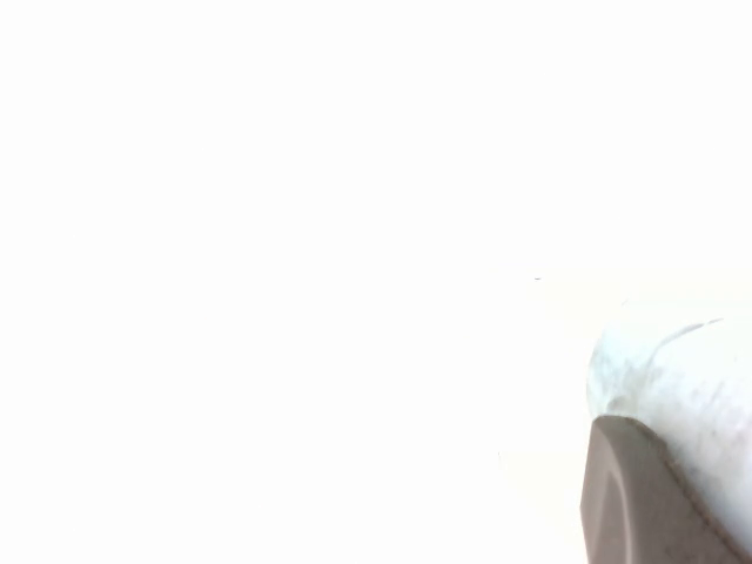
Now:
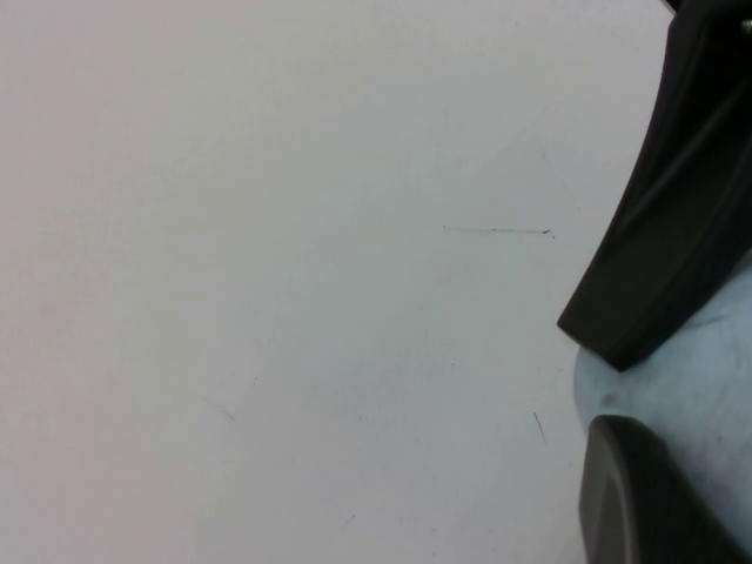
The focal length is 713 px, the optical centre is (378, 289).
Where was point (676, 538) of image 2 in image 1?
on the gripper
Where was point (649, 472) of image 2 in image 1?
on the gripper
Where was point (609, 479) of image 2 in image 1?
on the gripper
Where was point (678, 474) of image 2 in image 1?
on the gripper
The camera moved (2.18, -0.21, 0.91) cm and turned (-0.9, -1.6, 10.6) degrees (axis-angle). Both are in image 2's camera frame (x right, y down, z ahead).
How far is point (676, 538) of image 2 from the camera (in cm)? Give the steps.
Same point in image 1: it moves with the camera, so can't triangulate
Estimated depth: about 8.0 cm
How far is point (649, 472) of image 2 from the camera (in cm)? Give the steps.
Same point in image 1: it moves with the camera, so can't triangulate
Estimated depth: about 9.4 cm
